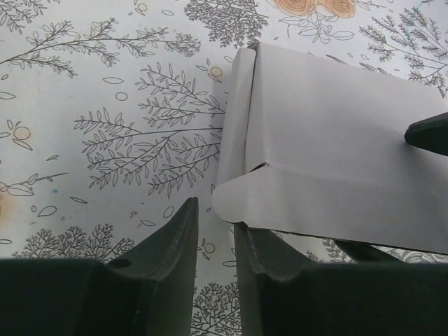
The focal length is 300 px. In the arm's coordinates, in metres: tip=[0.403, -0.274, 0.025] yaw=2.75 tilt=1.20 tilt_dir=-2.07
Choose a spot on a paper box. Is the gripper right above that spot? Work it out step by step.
Paper box: at (350, 140)
Going straight down, the gripper lands at: (216, 208)
Gap right in the picture ~ 0.052 m
Gap up in the picture ~ 0.026 m
Picture right, in the arm's axes = (cos(yaw), sin(yaw)) = (cos(2.75), sin(2.75)) = (-0.924, 0.382)
Picture up, in the arm's axes = (-sin(yaw), cos(yaw)) = (-0.382, -0.924)
Move = gap right * picture right + gap up * picture up = 0.052 * (-0.924, 0.382) + 0.026 * (-0.382, -0.924) = (-0.058, -0.004) m
New position = tip + move = (0.403, -0.274) + (-0.058, -0.004) = (0.345, -0.278) m
Distance to move = sqrt((-0.058)**2 + (-0.004)**2) = 0.058 m
Lined up (within 0.02 m)? 0.058 >= 0.02, so no
